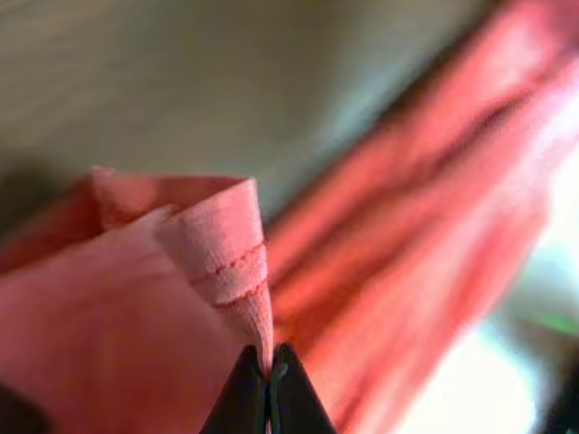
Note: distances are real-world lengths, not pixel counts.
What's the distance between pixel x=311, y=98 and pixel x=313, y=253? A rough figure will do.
Approximately 84mm.

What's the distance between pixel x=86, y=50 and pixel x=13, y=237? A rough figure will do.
Approximately 82mm.

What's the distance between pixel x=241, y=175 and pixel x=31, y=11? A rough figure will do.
Approximately 113mm.

